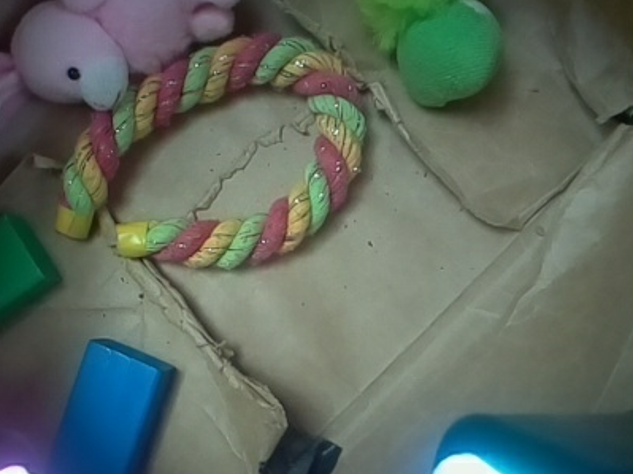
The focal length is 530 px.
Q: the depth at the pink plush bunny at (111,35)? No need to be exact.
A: I'd say 19 cm.
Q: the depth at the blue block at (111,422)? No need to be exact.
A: I'd say 19 cm.
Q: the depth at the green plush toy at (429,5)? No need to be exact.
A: I'd say 20 cm.
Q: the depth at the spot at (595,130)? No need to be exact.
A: I'd say 24 cm.
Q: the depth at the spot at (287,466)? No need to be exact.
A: I'd say 20 cm.
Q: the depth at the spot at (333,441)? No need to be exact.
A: I'd say 21 cm.
